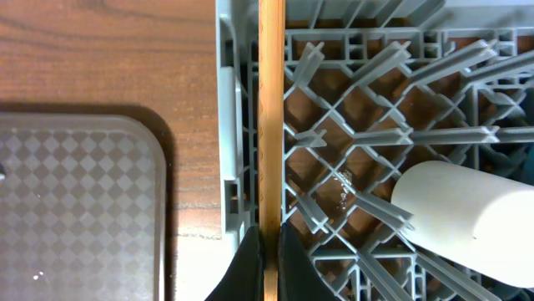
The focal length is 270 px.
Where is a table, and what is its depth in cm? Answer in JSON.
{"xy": [101, 50], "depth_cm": 25.9}
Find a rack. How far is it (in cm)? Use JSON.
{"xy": [227, 109], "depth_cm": 15.9}
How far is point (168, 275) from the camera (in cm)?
25.8
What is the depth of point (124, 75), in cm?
25.9
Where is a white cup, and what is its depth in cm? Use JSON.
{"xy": [467, 218], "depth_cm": 15.8}
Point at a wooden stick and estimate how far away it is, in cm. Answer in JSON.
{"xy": [271, 99], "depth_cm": 8.2}
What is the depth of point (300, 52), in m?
0.25
